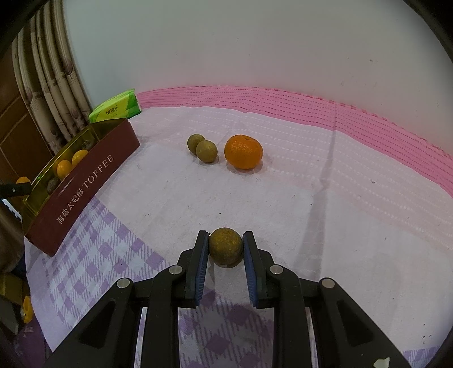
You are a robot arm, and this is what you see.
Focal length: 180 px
Query: Can you see an orange?
Result: yep
Query: Please tell me the depth of the small brown fruit at (x=226, y=247) as seen from the camera.
Result: 10.6 centimeters
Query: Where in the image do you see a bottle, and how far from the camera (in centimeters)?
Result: not found
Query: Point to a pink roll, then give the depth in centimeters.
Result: no pink roll visible
